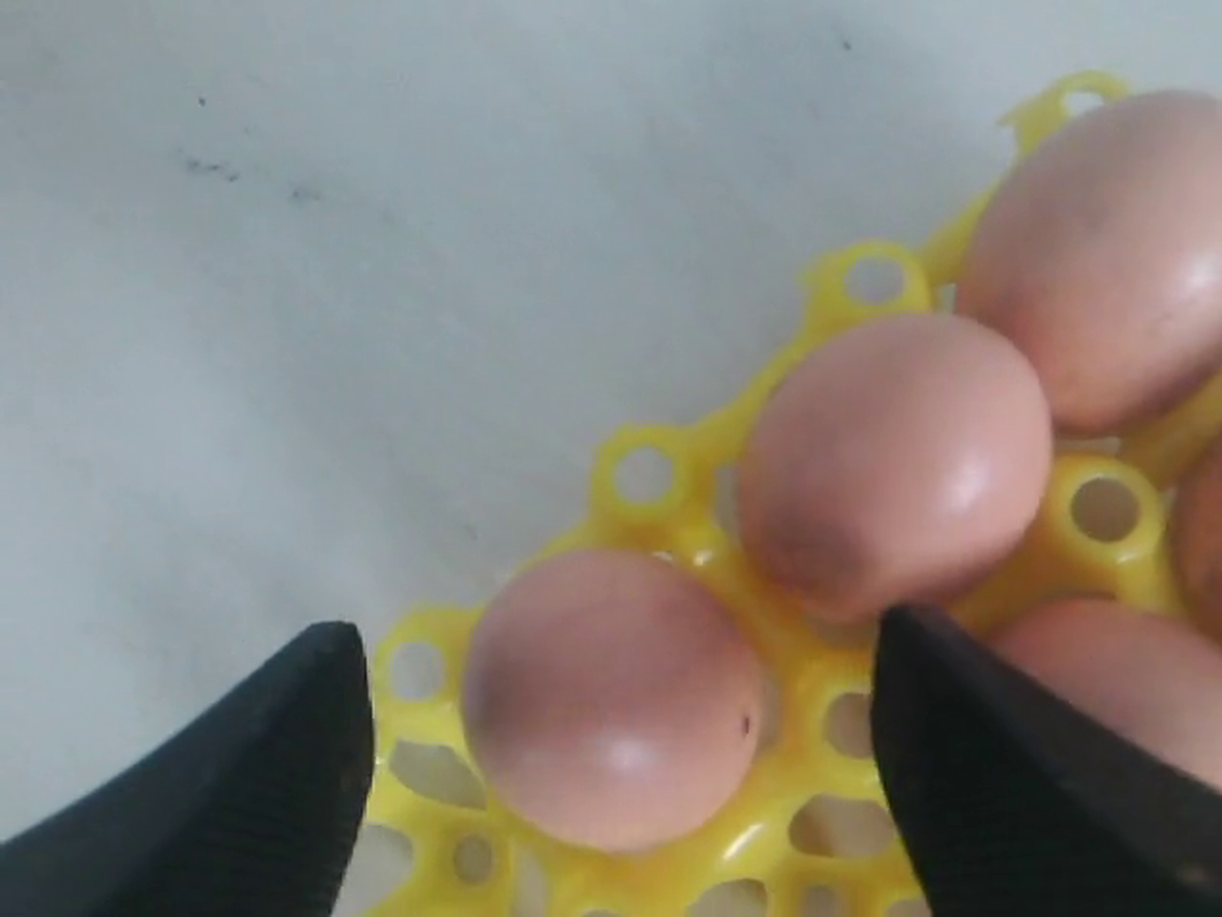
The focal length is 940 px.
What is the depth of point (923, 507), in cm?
12.7
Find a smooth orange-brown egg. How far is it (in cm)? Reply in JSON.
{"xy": [613, 696], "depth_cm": 12.3}
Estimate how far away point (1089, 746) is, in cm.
8.3
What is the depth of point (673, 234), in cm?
20.8
